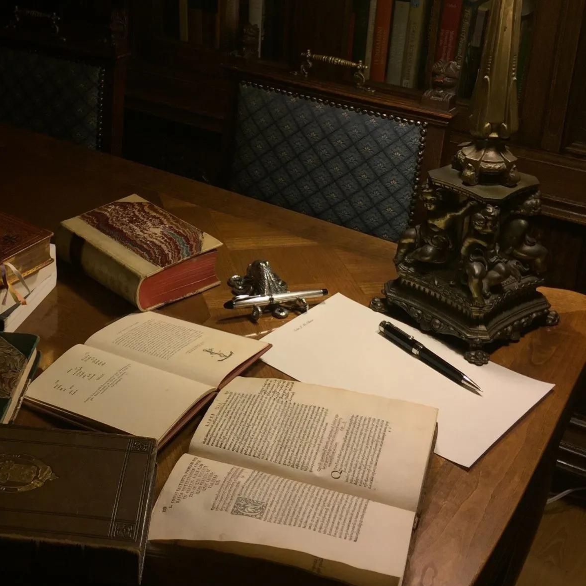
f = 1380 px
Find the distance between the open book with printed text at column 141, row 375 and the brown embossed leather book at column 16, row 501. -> 0.30 meters
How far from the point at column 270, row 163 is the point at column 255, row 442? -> 0.87 meters
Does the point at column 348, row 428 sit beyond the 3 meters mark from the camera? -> no
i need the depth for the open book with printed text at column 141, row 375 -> 1.57 meters
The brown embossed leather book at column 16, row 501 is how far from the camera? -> 1.32 meters
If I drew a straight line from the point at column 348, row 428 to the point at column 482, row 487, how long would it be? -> 0.15 meters
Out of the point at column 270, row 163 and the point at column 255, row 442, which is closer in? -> the point at column 255, row 442
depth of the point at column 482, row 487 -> 1.45 meters
